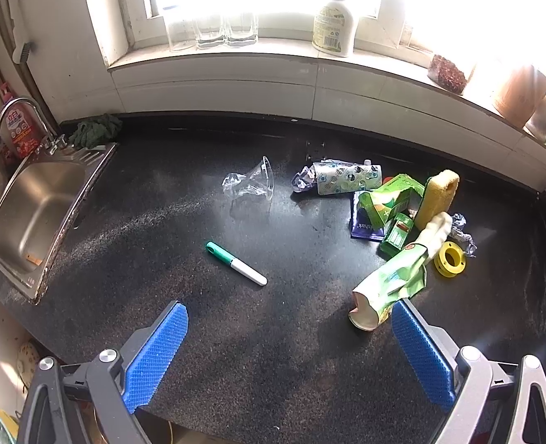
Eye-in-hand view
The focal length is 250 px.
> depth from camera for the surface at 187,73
about 40.2 cm
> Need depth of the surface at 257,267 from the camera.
about 34.1 cm
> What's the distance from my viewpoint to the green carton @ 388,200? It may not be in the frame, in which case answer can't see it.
about 33.5 cm
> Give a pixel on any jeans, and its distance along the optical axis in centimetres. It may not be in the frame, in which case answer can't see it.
can't see it
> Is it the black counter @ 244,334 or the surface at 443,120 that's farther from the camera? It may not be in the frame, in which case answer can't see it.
the surface at 443,120
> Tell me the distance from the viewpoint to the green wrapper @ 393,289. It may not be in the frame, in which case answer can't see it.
about 26.9 cm
